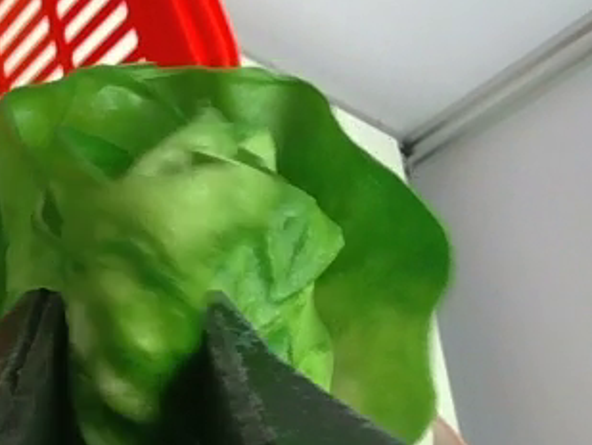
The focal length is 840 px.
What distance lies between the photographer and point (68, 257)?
0.409ft

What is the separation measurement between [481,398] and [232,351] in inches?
29.99

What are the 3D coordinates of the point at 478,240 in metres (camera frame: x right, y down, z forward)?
(0.178, 0.018, 0.888)

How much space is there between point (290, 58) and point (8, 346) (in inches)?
29.38

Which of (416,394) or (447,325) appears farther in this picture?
(447,325)

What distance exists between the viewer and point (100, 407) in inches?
4.44

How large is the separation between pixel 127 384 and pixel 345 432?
0.128 feet

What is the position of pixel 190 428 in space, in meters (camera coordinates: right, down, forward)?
(-0.016, 0.030, 0.119)

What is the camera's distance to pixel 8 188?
140mm

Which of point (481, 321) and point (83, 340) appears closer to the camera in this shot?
point (83, 340)

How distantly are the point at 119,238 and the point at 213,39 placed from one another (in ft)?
0.761

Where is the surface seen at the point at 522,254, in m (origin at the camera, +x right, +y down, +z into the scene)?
(0.211, 0.030, 0.850)

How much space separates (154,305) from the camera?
4.63 inches

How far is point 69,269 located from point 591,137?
2.551 ft

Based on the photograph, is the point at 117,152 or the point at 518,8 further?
the point at 518,8

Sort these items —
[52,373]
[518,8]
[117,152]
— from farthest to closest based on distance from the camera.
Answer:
[518,8] > [117,152] > [52,373]

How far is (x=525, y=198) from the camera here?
2.829 feet

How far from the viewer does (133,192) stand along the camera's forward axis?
4.82 inches

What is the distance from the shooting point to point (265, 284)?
13.4cm

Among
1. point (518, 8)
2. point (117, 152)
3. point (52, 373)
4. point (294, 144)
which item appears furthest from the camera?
point (518, 8)

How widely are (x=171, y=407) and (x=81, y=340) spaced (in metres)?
0.016

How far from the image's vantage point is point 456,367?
0.863 metres

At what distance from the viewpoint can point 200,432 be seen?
0.119m
